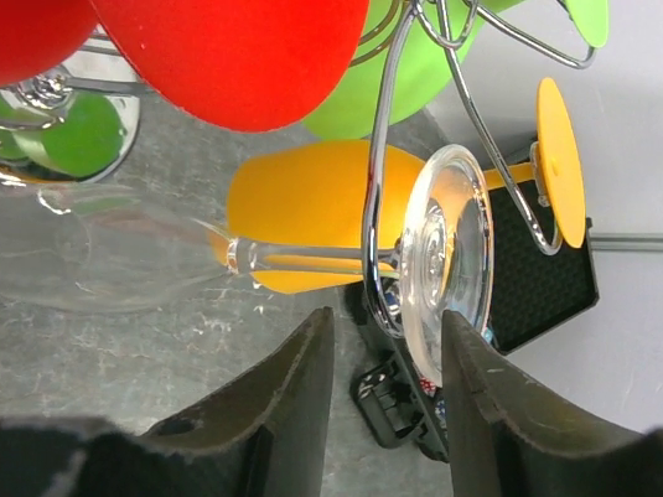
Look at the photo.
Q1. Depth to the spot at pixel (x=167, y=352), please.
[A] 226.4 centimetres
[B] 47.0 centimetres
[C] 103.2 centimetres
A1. [B]

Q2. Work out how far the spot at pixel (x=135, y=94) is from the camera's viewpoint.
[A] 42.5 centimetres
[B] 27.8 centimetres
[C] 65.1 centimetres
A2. [A]

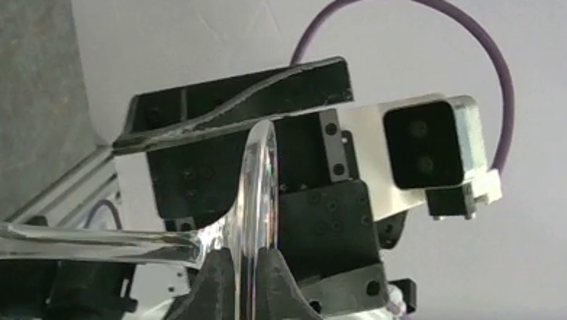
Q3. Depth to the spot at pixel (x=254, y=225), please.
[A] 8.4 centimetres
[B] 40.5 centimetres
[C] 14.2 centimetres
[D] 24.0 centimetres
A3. [C]

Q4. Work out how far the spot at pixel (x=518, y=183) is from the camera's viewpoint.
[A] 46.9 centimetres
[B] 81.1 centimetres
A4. [B]

